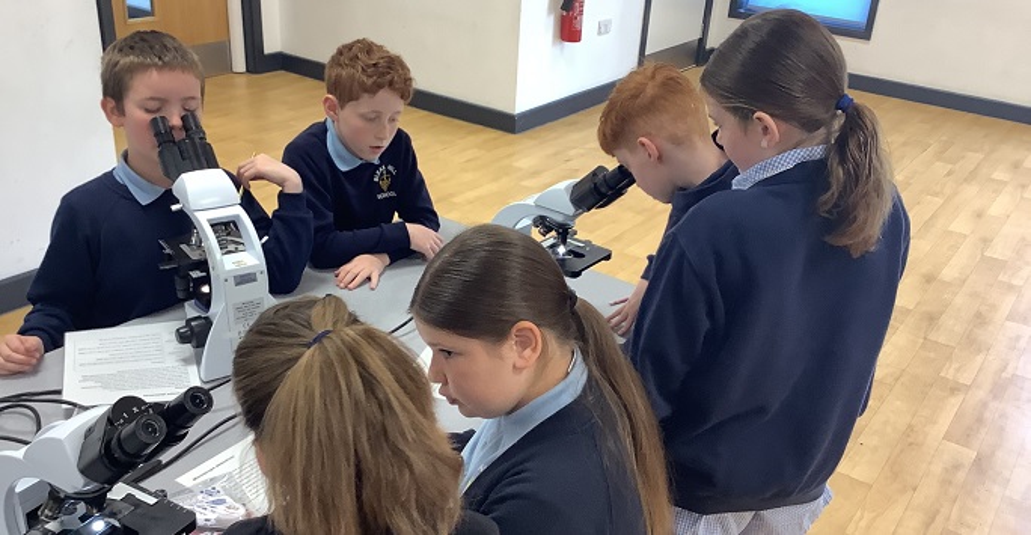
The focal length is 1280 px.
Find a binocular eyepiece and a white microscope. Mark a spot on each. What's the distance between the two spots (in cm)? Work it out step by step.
Binocular eyepiece: at (183, 146), depth ≈ 192.7 cm
White microscope: at (211, 249), depth ≈ 183.9 cm
Offset in the image plane ≈ 16.8 cm
Depth offset = 192.7 − 183.9 = 8.8 cm
Distance = √(offset in the image plane² + depth offset²) = √(16.8² + 8.8²) = 19.0 cm
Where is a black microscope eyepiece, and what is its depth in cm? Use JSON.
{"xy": [600, 187], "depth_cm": 215.1}
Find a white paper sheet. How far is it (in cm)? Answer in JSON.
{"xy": [127, 363], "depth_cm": 189.0}
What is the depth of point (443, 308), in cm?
152.8
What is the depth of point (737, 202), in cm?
166.6
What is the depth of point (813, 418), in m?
1.765
